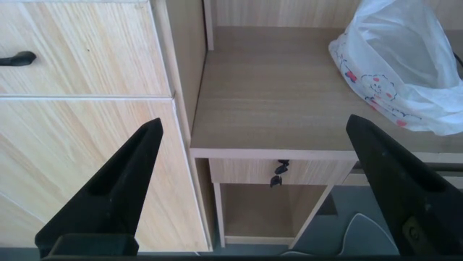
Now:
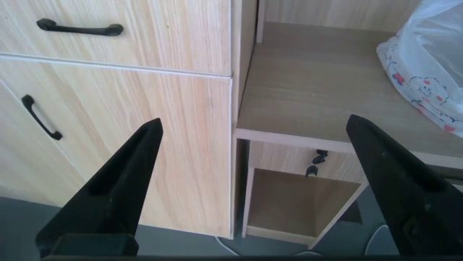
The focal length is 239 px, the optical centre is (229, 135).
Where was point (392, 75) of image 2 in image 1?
[345, 73]
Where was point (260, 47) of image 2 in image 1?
[213, 55]
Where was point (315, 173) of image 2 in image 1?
[279, 182]
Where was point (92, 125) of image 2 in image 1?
[30, 161]
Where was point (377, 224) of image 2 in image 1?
[352, 213]
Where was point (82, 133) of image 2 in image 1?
[20, 169]
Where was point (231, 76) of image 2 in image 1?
[172, 96]
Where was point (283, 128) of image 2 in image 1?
[240, 142]
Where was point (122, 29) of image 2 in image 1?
[35, 56]
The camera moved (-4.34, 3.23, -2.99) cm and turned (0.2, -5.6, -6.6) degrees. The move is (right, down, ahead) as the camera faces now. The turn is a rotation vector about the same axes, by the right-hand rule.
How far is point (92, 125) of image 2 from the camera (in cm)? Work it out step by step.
In image 1: (30, 161)
Lens distortion: small
With the camera's turn undone = (30, 161) rotated by (-0.2, 5.6, 6.6) degrees = (65, 140)
Parallax in x = 65 − 92 = -27 px
Pixels from centre = 65 − 229 = -164 px
Depth = (focal length × move right − pixels from centre × move ahead) ÷ parallax = (239 × (-4.34) − (-164) × (-2.99)) ÷ (-27) = (-1037.26 − 490.36) ÷ (-27) = -1527.62 ÷ (-27) = 56.6 cm
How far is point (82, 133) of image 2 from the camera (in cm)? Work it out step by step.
In image 1: (20, 169)
Lens distortion: small
With the camera's turn undone = (20, 169) rotated by (-0.2, 5.6, 6.6) degrees = (56, 146)
Parallax in x = 56 − 82 = -26 px
Pixels from centre = 56 − 229 = -173 px
Depth = (focal length × move right − pixels from centre × move ahead) ÷ parallax = (239 × (-4.34) − (-173) × (-2.99)) ÷ (-26) = (-1037.26 − 517.27) ÷ (-26) = -1554.53 ÷ (-26) = 59.8 cm
